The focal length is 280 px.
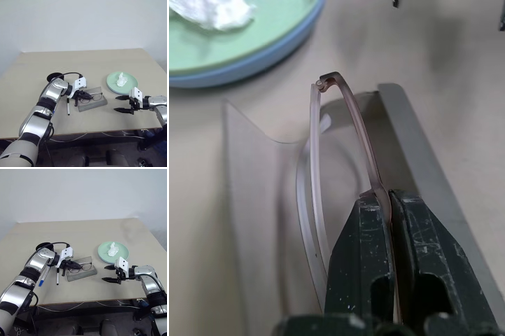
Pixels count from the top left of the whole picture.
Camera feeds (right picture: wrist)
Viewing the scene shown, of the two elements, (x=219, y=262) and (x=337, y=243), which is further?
(x=219, y=262)

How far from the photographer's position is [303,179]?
149mm

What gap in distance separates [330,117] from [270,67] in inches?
3.42

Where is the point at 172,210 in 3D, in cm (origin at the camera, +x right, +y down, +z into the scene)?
(-10.1, 2.6, 17.6)

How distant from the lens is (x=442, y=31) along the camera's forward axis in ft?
0.703

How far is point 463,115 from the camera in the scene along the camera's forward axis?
0.177m

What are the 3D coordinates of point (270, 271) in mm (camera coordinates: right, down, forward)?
(-32, 51, 136)

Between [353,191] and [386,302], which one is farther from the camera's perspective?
[353,191]

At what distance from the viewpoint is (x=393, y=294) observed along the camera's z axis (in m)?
0.063

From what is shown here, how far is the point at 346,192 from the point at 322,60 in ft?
0.392

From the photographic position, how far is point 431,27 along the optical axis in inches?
8.57

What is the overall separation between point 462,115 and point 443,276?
14.5cm

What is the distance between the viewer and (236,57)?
0.183m

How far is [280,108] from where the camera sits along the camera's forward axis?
0.195 meters

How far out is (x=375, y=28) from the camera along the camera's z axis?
225mm

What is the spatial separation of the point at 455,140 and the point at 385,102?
1.99 inches

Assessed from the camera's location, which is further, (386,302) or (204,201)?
(204,201)
